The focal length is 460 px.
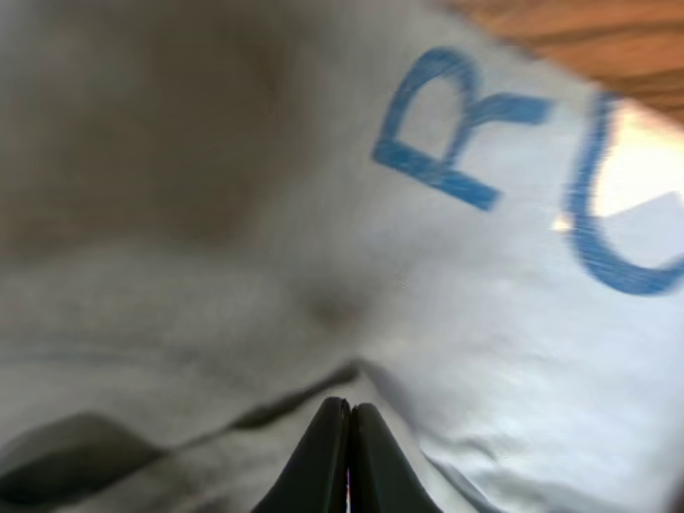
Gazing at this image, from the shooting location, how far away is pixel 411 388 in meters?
0.13

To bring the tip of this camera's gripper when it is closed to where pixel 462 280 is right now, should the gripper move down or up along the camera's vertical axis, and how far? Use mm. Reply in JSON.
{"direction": "up", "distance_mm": 28}

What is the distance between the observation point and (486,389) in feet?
0.43

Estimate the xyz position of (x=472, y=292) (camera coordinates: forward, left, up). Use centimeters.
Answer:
(12.0, -3.4, -1.0)

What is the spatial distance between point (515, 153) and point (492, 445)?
87 millimetres

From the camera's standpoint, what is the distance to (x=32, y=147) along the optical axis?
97mm

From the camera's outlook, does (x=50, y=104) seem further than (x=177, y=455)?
No

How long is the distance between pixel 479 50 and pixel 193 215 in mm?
76

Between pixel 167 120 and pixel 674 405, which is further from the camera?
pixel 674 405

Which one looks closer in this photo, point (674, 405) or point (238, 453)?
point (238, 453)

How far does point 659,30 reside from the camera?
107mm

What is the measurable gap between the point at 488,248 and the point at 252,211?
0.06 m

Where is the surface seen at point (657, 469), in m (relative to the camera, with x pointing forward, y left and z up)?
(0.159, -0.111, -0.075)

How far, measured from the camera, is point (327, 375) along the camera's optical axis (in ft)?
0.40

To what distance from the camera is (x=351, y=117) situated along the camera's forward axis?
4.09 inches

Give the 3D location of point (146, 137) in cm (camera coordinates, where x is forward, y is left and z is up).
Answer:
(10.0, 4.2, 2.6)

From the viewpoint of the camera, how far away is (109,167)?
0.10 metres

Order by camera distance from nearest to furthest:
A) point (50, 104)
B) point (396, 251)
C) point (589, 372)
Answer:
point (50, 104) < point (396, 251) < point (589, 372)

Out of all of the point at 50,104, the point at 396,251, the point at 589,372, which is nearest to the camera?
the point at 50,104

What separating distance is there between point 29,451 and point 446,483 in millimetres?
116

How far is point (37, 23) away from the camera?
0.287 ft

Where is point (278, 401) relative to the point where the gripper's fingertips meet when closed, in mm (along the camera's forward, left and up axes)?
(28, 18, -5)

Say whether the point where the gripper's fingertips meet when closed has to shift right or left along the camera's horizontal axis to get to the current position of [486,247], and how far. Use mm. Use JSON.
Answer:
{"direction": "right", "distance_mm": 36}

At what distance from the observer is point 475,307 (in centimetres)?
12.2

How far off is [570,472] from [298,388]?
0.10 metres

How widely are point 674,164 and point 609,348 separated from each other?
5.4cm

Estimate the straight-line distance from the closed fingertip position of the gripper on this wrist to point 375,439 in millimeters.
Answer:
23
